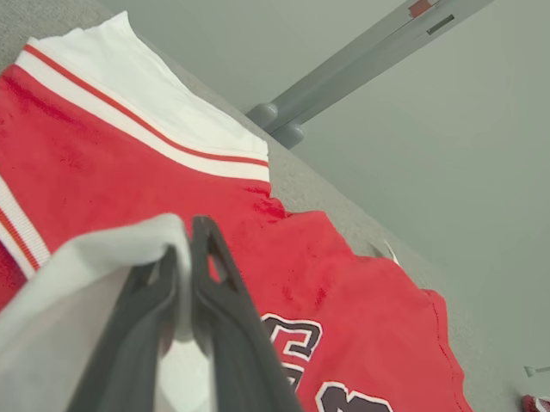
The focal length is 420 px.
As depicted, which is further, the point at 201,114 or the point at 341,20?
the point at 341,20

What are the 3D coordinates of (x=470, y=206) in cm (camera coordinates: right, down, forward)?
(36.9, 0.0, 92.1)

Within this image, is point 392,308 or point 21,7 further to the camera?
point 392,308

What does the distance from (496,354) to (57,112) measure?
0.57 meters

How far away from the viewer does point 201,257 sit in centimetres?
8.7

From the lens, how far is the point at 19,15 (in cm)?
19.6

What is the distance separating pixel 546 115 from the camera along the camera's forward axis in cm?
76.1

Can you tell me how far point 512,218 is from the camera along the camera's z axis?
95.4cm

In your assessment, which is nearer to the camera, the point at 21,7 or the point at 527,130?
the point at 21,7

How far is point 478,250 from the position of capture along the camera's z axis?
1.03 meters

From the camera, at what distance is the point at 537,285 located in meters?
1.13

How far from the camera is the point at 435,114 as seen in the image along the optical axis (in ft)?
2.45

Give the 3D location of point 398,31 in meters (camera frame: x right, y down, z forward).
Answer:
(0.165, -0.242, 0.632)

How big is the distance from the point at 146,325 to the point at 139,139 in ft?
0.51

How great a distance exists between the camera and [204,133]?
0.25 meters

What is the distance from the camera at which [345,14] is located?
1.981 feet

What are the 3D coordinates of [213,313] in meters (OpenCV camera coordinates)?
(-0.011, 0.019, 0.075)

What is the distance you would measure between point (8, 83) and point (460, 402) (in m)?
0.41

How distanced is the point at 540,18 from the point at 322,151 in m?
0.34

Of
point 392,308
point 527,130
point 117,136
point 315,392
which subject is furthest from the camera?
point 527,130

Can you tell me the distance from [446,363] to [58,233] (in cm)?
35.7

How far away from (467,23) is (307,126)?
25.8 centimetres

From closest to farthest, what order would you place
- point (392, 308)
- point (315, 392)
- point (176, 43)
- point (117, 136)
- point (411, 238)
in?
point (117, 136) → point (315, 392) → point (392, 308) → point (176, 43) → point (411, 238)
